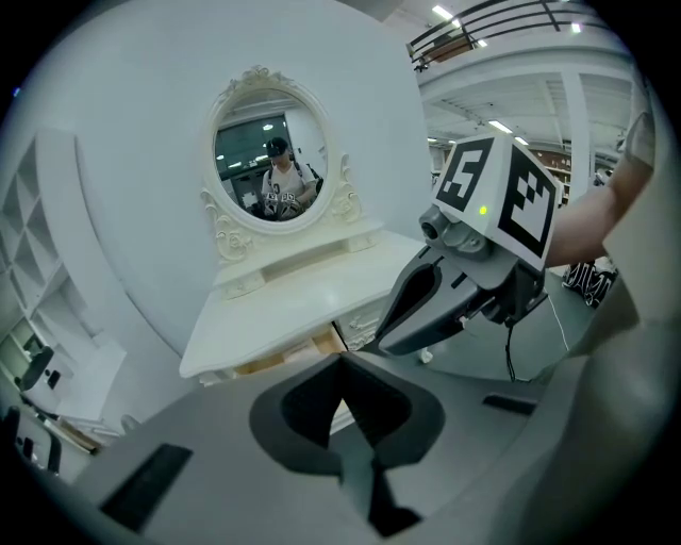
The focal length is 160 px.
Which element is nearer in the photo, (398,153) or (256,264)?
(256,264)

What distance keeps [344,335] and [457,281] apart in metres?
0.45

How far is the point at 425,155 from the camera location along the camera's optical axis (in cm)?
78.3

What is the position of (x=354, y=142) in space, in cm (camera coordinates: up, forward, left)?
(60.7, 61.0, -7.7)

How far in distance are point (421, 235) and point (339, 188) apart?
673 mm

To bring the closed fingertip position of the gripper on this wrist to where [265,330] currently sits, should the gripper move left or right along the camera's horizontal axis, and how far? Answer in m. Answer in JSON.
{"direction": "left", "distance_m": 0.206}

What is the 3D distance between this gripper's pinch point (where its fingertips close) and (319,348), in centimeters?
41.7

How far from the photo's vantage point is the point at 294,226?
658 millimetres

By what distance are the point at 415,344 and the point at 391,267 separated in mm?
446

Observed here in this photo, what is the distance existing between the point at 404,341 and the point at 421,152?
1.12 m

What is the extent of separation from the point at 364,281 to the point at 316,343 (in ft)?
0.83

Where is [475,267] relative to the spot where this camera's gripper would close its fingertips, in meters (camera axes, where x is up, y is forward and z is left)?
(0.058, -0.020, -0.086)

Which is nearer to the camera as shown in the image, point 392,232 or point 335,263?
point 335,263

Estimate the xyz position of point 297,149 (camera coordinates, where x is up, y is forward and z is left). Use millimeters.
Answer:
(533, 571, 172)

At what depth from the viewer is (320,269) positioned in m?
0.63

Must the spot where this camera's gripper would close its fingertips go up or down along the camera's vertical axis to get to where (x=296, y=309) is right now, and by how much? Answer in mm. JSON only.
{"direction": "down", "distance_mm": 48}

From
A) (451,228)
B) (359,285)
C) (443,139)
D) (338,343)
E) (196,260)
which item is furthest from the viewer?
(443,139)

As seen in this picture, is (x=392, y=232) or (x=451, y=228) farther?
(x=392, y=232)

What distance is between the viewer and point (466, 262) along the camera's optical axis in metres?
0.10

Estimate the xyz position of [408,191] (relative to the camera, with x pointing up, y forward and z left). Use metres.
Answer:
(0.490, 0.835, -0.410)

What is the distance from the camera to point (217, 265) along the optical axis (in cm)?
62.1

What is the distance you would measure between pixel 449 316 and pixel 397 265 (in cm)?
46.9

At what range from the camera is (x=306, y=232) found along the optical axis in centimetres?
69.6

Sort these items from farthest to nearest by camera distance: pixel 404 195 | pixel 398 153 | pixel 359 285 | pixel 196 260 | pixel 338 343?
pixel 404 195
pixel 398 153
pixel 196 260
pixel 359 285
pixel 338 343

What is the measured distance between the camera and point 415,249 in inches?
24.39

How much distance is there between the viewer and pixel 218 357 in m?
0.34

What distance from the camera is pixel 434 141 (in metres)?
3.85
